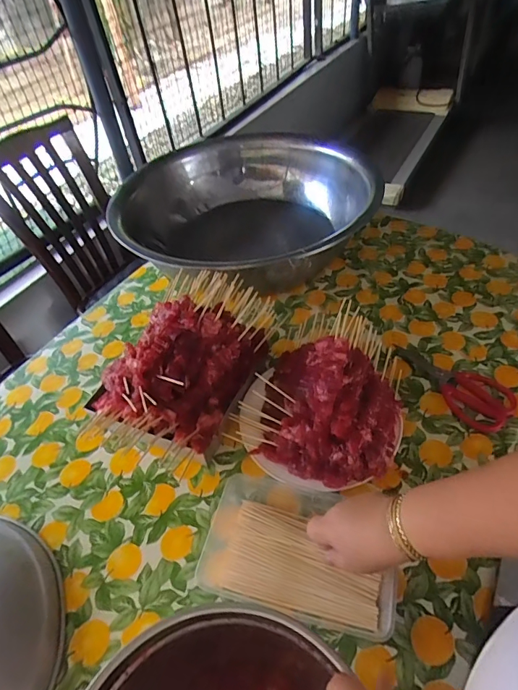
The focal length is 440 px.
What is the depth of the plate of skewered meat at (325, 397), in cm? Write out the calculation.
Edge pixels: (391, 350), (268, 475)
Actual span ≈ 28.1 cm
Apparent span = √((391 − 268)² + (475 − 350)²) = 175 px
Depth = focal length × actual span ÷ apparent span = 440 × 28.1 ÷ 175 = 70.7 cm
